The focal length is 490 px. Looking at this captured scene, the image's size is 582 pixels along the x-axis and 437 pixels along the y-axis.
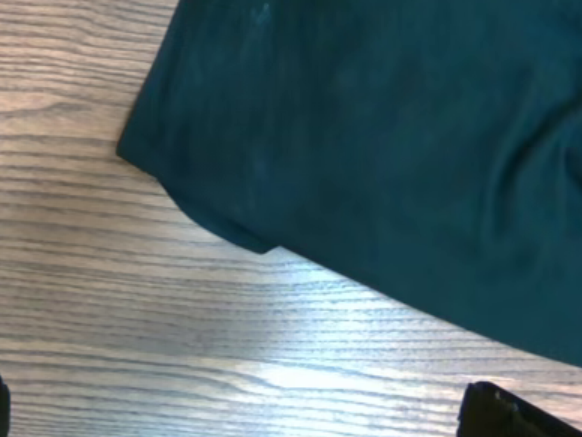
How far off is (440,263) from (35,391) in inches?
8.68

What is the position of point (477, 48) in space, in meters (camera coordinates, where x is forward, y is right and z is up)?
(0.260, 0.094, 0.086)

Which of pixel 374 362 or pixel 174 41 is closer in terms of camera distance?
pixel 174 41

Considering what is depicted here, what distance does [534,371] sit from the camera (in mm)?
275

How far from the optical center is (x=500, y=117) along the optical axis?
0.263 metres

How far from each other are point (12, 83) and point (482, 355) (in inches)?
11.01

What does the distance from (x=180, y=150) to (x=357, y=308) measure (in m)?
0.122

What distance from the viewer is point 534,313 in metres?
0.273

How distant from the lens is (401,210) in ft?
0.849

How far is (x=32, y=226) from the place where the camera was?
232 mm

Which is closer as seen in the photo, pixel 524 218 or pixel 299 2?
pixel 299 2

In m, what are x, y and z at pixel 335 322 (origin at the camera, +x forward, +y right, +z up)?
(0.257, 0.022, -0.054)

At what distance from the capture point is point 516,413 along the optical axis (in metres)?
0.081

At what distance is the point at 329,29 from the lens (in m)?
0.248

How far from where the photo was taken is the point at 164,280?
24.3 cm

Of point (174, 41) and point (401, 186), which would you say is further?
point (401, 186)

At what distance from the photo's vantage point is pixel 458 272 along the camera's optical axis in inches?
10.44

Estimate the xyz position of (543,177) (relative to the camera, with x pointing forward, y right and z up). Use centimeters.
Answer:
(26.8, 13.0, 2.1)

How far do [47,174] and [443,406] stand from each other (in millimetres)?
239

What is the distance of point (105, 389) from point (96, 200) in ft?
0.321

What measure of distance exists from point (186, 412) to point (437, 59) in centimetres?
22.2
